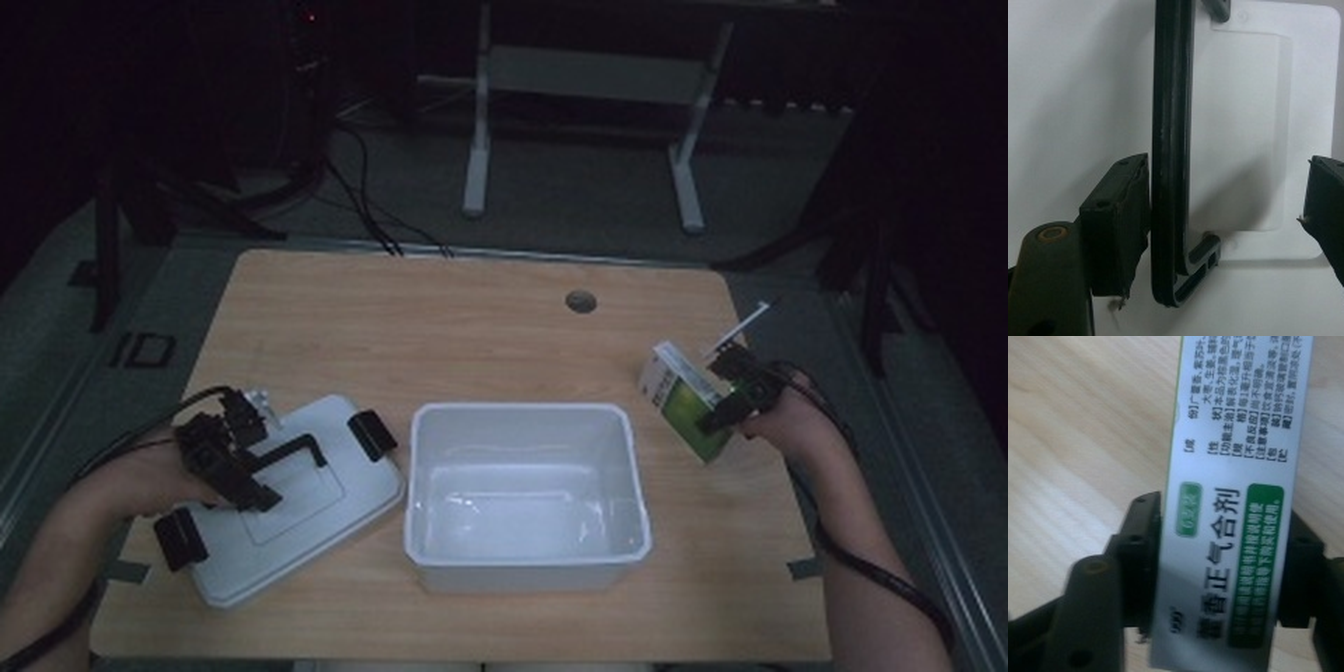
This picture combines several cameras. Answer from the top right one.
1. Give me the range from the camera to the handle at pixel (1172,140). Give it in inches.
That's 2.8 inches.
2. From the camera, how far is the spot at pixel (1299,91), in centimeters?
I'd say 13.6 centimeters.
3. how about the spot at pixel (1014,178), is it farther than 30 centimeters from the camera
Nope
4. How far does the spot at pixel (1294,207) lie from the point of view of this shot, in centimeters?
About 13.7 centimeters from the camera.
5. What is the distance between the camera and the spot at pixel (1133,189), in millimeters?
It's 80 millimeters away.
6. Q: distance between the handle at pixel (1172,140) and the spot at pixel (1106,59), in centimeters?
Approximately 8.6 centimeters.
